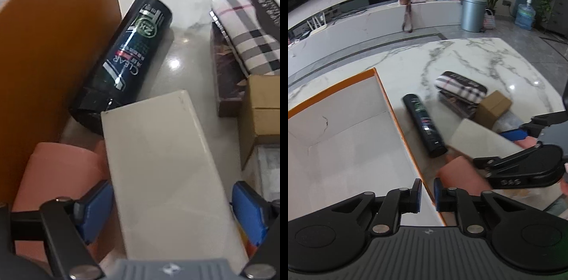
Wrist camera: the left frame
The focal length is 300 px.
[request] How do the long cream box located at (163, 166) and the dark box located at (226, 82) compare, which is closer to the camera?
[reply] long cream box
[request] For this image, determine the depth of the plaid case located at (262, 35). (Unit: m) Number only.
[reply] 0.202
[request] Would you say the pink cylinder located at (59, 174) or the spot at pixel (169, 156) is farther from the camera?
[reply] pink cylinder located at (59, 174)
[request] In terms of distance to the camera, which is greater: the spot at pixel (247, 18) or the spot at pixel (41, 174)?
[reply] spot at pixel (247, 18)
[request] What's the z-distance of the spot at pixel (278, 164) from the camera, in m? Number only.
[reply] 0.156
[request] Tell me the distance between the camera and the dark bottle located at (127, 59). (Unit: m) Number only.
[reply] 0.227
